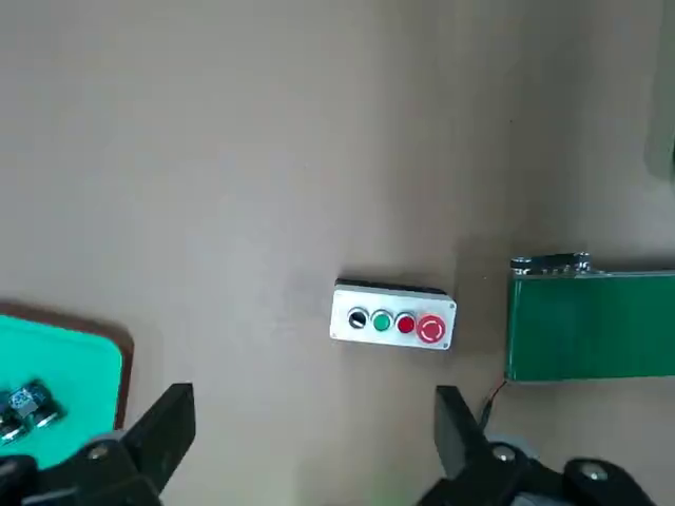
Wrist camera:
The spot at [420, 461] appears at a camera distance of 68.3cm.
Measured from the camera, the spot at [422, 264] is 62.0cm away.
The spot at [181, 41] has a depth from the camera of 55.8cm.
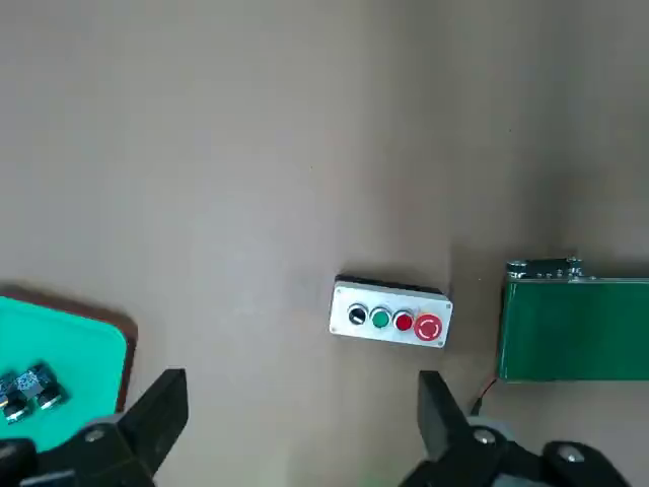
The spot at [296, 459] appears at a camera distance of 68.1cm.
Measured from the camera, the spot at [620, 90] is 56.8cm away.
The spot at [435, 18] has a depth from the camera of 55.1cm.
